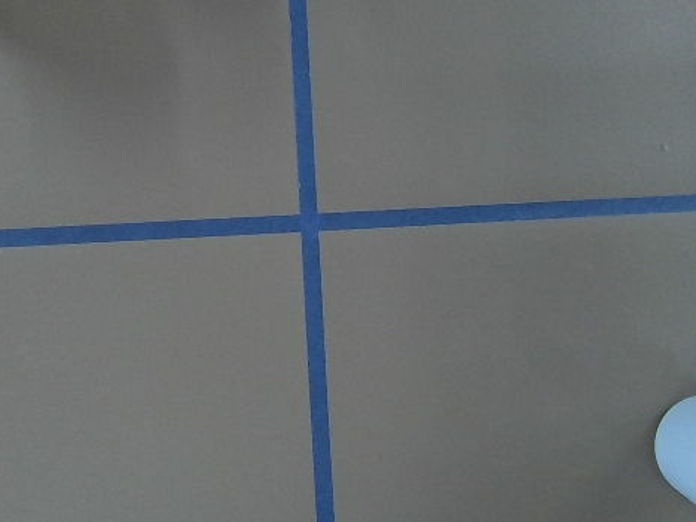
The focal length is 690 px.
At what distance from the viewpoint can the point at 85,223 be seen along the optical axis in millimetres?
374

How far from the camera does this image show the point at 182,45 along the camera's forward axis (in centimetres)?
38.4

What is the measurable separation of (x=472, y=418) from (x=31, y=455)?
0.795ft

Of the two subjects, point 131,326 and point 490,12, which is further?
point 490,12

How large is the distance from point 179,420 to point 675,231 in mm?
300

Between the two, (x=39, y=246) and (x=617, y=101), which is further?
(x=617, y=101)

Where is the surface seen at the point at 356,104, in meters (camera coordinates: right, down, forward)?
(0.004, -0.088, 0.391)

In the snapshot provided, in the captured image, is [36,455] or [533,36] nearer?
[36,455]

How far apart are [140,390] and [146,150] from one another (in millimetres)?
132

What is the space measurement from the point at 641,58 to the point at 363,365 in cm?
23.7

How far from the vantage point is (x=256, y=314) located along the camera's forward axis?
0.38 m

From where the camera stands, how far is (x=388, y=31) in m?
0.40

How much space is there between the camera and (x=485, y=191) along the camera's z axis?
0.40 meters

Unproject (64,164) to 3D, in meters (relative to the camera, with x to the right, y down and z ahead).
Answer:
(-0.156, -0.053, 0.375)

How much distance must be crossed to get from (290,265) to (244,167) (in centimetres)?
6.0

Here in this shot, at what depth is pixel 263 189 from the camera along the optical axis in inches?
15.12

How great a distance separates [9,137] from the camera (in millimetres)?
373

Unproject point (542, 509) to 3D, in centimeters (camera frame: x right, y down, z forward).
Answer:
(10.8, 13.9, 39.0)

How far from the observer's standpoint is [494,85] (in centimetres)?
40.0

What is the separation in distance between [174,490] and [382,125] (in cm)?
23.2

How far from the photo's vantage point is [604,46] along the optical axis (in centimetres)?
40.7
